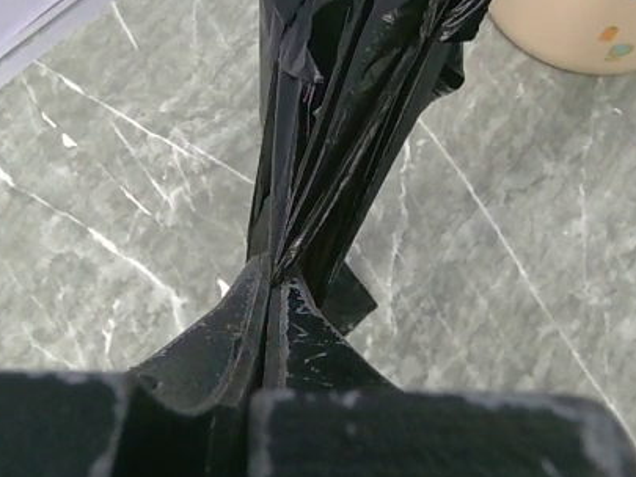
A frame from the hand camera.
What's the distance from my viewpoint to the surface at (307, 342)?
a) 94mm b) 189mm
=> a) 94mm
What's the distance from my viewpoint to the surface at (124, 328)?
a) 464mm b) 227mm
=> a) 464mm
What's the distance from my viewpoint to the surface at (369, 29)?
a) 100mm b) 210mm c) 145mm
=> c) 145mm
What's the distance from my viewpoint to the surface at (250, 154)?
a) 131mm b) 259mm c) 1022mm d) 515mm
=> d) 515mm
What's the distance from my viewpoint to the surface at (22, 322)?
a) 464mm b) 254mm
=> a) 464mm
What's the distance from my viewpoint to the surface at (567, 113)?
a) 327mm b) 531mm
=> b) 531mm
